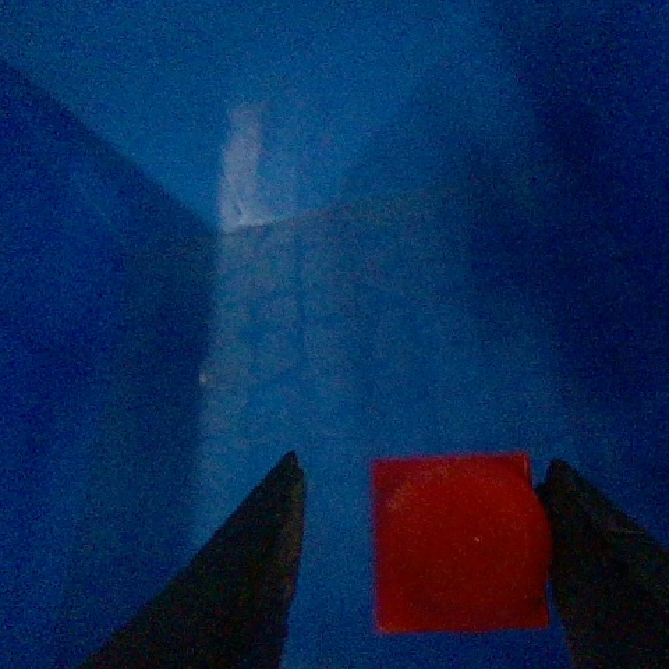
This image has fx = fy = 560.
**Can I get the width of the red block at 460,541?
A. 1.1 in
B. 4.0 in
C. 0.6 in
D. 2.1 in**
A. 1.1 in

